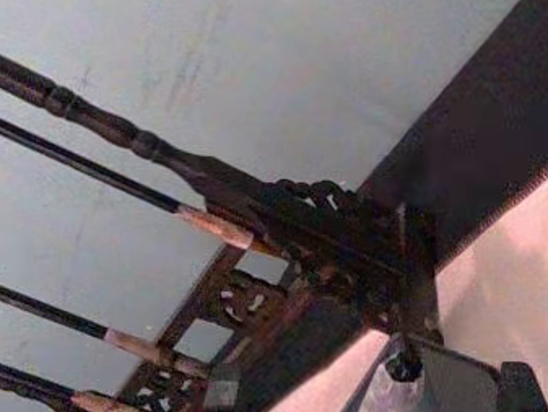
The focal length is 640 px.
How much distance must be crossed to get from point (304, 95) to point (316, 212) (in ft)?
0.54

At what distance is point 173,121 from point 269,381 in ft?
0.70

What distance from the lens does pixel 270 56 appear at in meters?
0.44

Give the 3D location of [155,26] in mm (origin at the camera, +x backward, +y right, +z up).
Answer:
(-441, -80, 122)

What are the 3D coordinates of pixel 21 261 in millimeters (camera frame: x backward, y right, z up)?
(-643, -239, -52)

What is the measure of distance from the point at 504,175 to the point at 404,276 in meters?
0.07

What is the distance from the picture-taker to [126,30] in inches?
17.58

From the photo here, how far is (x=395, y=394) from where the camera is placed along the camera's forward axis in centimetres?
18.2

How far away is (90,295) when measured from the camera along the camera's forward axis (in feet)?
2.19

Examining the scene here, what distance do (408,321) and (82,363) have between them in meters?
0.55

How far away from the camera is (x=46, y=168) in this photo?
552 mm

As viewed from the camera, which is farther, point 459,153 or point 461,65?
point 461,65

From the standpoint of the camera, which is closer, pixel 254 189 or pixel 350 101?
pixel 254 189

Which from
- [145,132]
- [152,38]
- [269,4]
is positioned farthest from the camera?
[152,38]

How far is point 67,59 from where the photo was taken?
47.1cm

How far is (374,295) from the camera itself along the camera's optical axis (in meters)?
0.31

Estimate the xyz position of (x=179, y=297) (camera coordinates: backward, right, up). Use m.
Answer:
(-0.651, -0.091, -0.089)

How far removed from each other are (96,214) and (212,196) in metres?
0.30

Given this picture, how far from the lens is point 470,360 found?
9.84 inches

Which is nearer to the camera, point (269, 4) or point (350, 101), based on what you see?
point (269, 4)

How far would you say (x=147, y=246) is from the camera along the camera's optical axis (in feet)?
1.98

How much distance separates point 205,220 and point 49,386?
0.665 ft

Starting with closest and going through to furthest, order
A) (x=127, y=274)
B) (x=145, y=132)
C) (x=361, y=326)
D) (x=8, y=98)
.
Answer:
1. (x=145, y=132)
2. (x=361, y=326)
3. (x=8, y=98)
4. (x=127, y=274)
